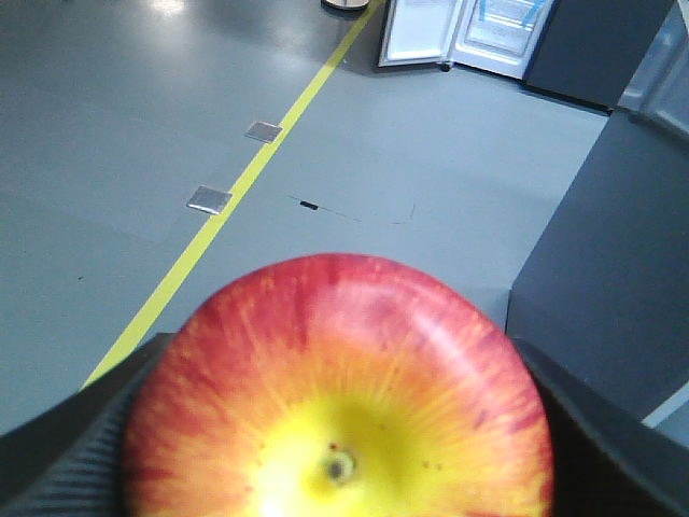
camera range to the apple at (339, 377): 8.7 cm
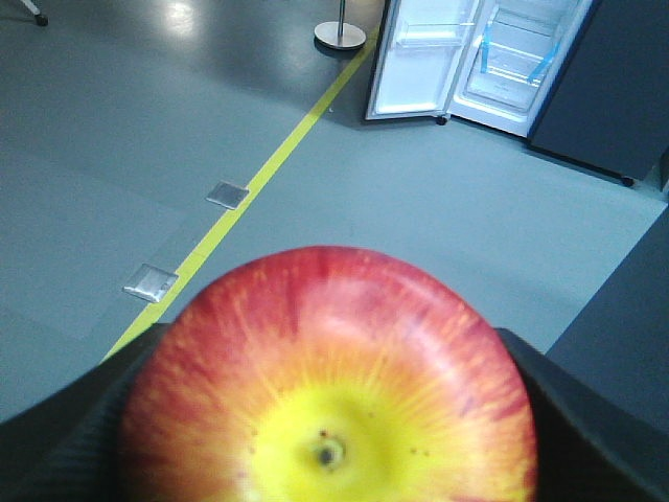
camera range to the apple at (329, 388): 8.7 cm
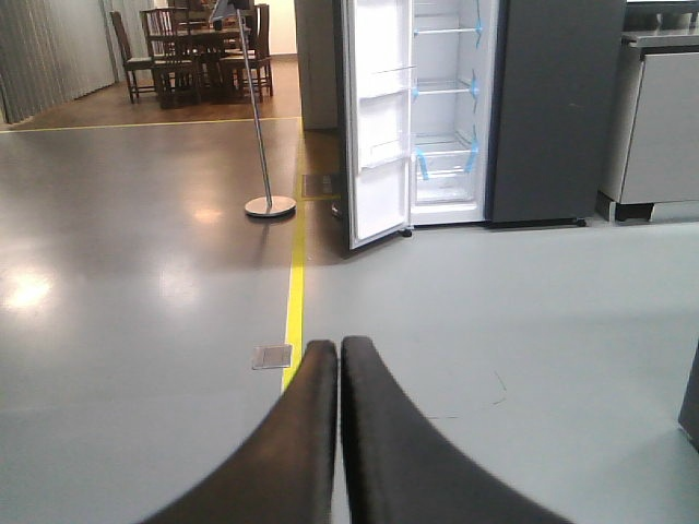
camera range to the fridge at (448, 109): 272.3 cm
